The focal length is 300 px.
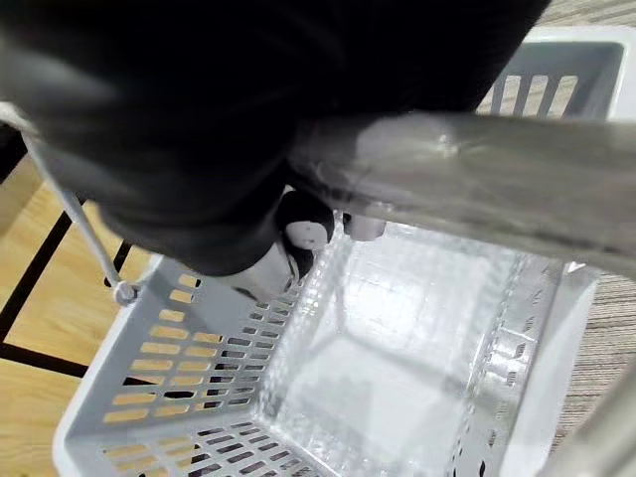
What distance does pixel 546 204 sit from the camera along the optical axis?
0.178ft

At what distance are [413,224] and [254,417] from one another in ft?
1.167

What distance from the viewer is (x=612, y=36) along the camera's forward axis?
155 mm

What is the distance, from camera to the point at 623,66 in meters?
0.148

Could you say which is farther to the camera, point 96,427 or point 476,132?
point 96,427

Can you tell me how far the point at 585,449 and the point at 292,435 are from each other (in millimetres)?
325

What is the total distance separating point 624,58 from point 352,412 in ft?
1.118

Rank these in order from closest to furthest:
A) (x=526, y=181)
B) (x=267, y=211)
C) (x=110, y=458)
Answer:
(x=526, y=181) → (x=267, y=211) → (x=110, y=458)

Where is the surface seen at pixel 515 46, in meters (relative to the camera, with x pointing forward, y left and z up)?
(0.066, -0.045, 0.045)

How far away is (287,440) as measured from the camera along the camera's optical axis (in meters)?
0.335

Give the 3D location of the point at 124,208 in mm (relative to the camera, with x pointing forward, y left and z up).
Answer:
(64, 39, 9)

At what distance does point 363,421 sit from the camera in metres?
0.309

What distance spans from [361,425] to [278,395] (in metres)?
0.105

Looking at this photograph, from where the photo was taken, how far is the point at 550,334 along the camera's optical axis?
127 millimetres

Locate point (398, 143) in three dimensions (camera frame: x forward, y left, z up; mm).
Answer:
(68, -20, 24)

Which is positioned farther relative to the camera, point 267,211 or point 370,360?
point 370,360

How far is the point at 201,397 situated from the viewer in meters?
0.303

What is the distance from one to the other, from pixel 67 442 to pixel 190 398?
10.0 centimetres

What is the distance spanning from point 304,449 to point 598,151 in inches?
14.19

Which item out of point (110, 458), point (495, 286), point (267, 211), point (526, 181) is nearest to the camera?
point (526, 181)

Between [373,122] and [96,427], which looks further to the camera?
[96,427]

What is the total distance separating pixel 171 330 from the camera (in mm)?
258

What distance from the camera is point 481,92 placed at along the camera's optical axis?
0.074 meters
